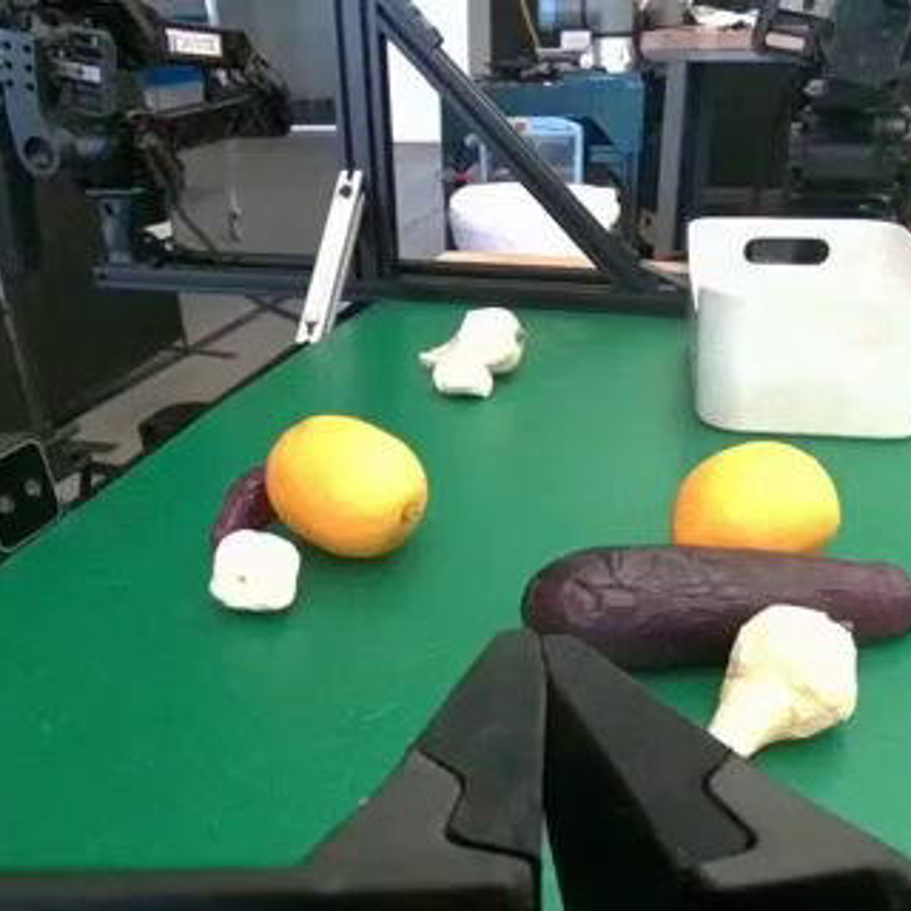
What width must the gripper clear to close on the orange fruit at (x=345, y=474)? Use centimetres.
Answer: Probably around 7.0 cm.
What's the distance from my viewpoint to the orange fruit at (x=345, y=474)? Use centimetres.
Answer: It's about 38.0 cm away.
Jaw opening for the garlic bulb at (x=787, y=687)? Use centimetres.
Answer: Somewhere near 3.9 cm.
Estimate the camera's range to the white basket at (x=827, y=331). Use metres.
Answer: Looks like 0.475 m.
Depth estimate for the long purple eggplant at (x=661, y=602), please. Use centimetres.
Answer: I'd estimate 31.7 cm.
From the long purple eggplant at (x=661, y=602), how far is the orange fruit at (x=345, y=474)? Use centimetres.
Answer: Looks like 14.0 cm.
